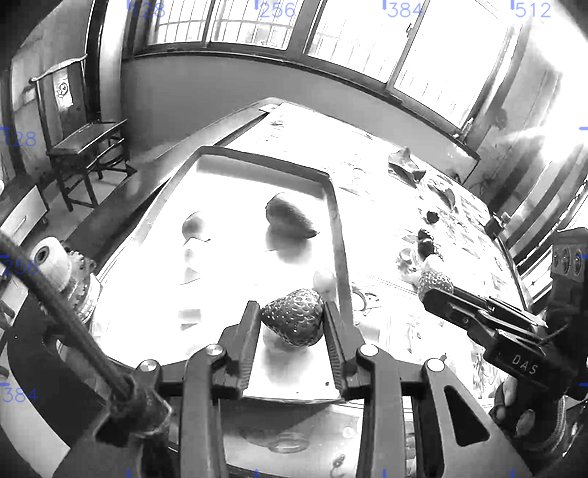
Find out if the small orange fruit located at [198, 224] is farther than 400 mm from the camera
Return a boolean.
False
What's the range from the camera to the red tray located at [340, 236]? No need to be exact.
About 238 mm
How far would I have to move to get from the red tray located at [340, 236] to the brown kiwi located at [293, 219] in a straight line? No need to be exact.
About 54 mm
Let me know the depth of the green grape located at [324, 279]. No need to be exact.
About 203 mm
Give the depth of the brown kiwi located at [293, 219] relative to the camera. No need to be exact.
About 224 mm
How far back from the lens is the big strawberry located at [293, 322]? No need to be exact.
About 107 mm
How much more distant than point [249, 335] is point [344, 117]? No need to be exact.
About 1036 mm
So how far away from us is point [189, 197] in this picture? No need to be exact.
About 248 mm
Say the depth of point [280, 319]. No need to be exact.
About 109 mm
